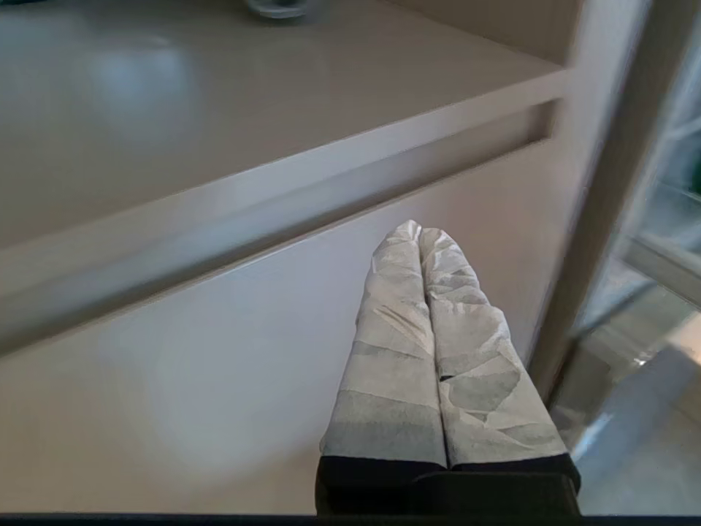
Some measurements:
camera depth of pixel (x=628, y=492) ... 119.4 centimeters.
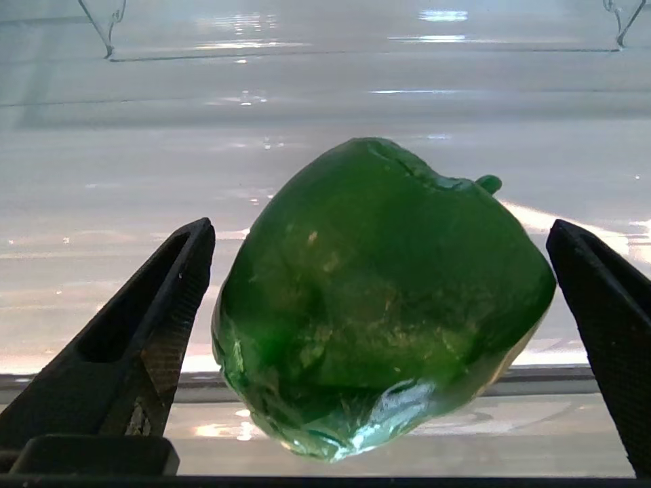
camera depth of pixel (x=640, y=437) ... 8.0 centimeters.
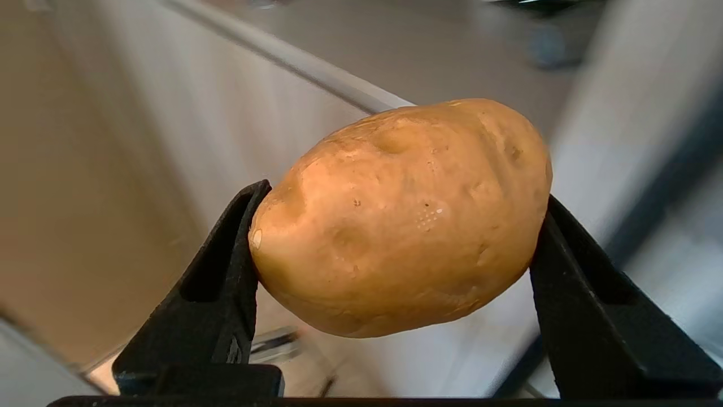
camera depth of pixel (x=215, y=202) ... 135.0 centimeters.
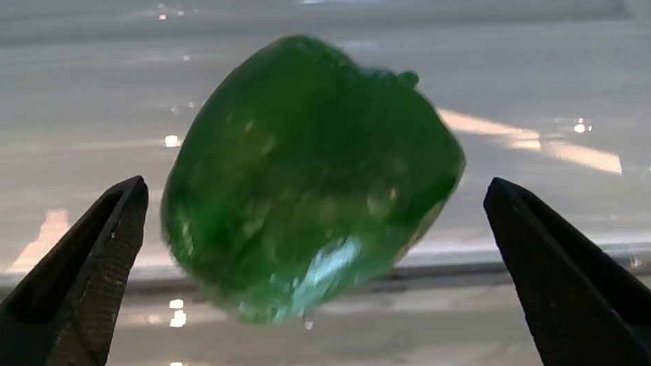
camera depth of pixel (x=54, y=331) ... 6.7 centimeters.
